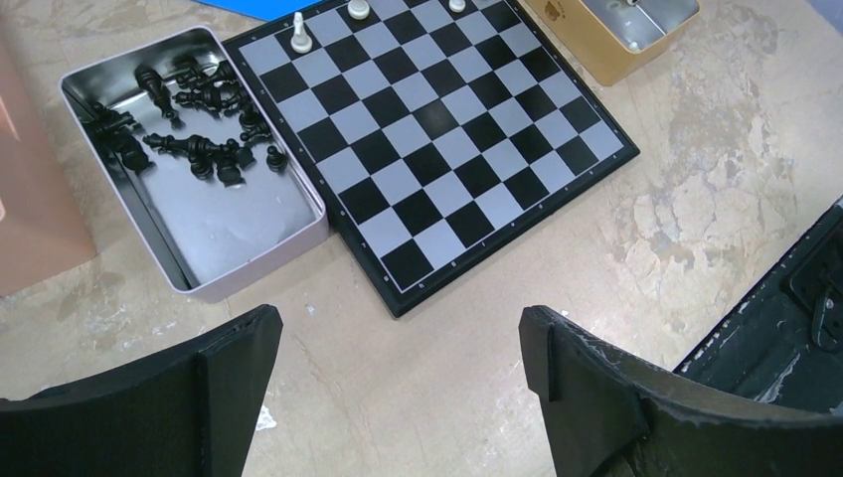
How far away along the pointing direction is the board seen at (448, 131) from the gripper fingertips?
24.5cm

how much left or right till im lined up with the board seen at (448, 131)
right 2.6cm

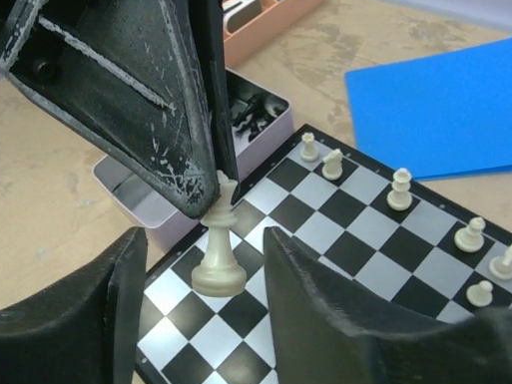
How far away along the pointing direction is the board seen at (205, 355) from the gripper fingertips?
3.0cm

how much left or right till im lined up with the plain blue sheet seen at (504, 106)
right 28.5cm

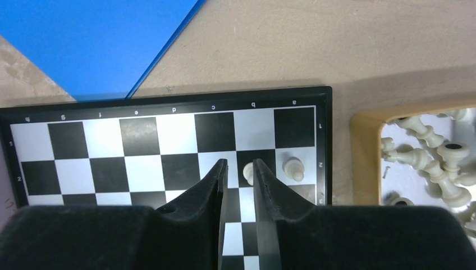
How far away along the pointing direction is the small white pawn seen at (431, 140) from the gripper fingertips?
3.7cm

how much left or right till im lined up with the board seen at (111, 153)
left 10.9cm

